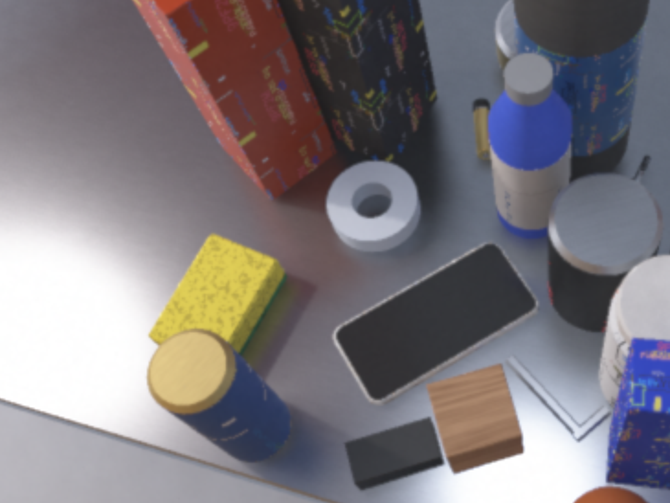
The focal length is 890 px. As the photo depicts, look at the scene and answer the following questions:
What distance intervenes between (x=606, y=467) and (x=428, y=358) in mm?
150

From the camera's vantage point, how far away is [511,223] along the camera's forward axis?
670 mm

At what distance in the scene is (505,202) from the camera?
648 mm

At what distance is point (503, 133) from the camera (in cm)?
57.7

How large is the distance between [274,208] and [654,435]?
38.0 centimetres

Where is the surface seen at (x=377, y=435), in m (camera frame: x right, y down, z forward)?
(0.029, 0.127, 0.610)

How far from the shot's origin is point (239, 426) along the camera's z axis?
57.6 centimetres

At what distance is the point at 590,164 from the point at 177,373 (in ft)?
1.119

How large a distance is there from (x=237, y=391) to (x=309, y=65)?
25.1cm

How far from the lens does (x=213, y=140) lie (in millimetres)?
781

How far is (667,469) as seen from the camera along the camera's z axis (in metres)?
0.521

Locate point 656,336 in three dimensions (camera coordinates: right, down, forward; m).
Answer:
(0.182, 0.048, 0.483)

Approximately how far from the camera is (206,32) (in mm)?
581

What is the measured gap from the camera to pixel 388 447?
1.985 feet

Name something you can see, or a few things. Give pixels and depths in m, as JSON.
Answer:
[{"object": "sponge", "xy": [223, 294], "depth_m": 0.681}, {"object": "box", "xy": [353, 15], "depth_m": 0.587}, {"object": "bottle", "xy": [529, 145], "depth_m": 0.572}, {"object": "block", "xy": [393, 454], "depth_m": 0.602}]
